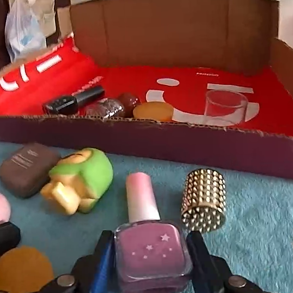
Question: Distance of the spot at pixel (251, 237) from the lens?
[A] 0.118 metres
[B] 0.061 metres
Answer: [A]

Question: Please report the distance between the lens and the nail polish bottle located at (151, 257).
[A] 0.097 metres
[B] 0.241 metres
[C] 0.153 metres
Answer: [A]

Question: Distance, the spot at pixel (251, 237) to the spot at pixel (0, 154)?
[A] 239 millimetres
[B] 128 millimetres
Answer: [A]

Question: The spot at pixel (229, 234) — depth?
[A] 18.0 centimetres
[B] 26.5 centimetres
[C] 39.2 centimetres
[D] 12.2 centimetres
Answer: [D]

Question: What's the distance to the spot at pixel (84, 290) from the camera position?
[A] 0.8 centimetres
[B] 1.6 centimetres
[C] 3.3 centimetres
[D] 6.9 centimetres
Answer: [D]

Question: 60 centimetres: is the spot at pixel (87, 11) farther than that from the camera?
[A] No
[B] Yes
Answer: [A]

